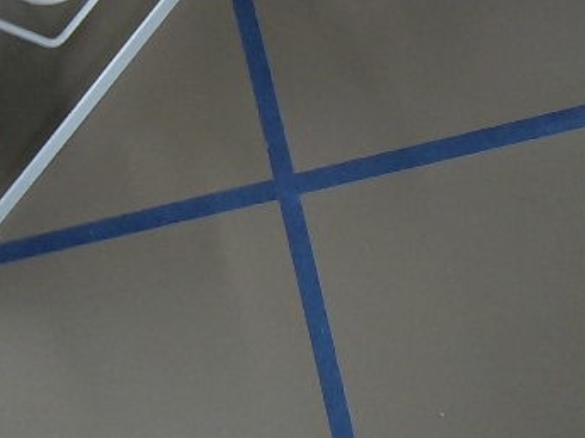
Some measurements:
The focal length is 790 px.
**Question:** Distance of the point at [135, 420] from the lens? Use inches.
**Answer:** Somewhere near 14.5in.

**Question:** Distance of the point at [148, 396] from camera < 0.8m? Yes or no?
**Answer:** yes

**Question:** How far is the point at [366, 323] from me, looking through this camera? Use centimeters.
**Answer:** The camera is 35.5cm from the point at [366, 323].

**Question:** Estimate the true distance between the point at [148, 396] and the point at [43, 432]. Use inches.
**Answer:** Just about 2.1in.

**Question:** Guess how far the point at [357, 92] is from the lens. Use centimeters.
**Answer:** About 35.7cm from the camera.

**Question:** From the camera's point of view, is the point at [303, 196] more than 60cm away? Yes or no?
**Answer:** no

